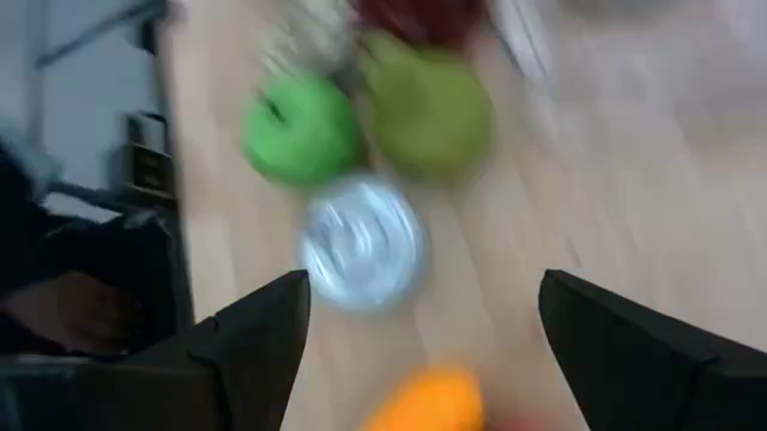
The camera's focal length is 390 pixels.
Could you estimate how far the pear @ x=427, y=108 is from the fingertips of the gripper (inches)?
5.3 inches.
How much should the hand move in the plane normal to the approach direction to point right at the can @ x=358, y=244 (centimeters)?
2.7 centimeters left and 5.0 centimeters down.
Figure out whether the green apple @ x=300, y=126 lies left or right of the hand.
Left.
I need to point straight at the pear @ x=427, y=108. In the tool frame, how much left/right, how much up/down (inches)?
0.5 inches right and 1.4 inches up.
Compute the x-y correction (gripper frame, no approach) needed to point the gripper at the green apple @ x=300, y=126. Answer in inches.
2.5 inches left and 0.9 inches up.
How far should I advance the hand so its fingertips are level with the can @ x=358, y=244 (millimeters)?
133 millimeters.
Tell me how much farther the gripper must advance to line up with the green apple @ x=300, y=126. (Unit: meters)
0.154 meters.
